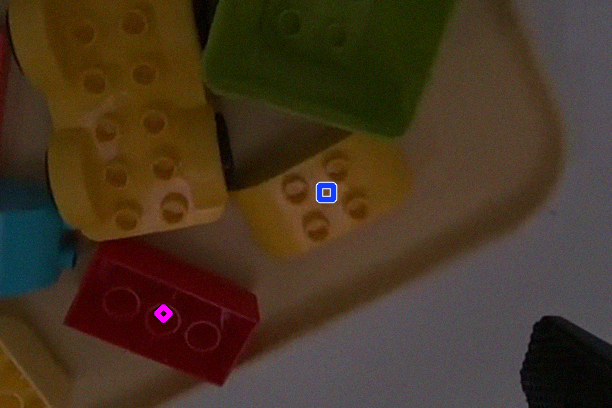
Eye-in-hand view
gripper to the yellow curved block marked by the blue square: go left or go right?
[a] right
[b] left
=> a
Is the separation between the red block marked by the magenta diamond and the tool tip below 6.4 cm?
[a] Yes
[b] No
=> b
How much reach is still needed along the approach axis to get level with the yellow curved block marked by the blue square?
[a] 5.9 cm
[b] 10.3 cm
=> b
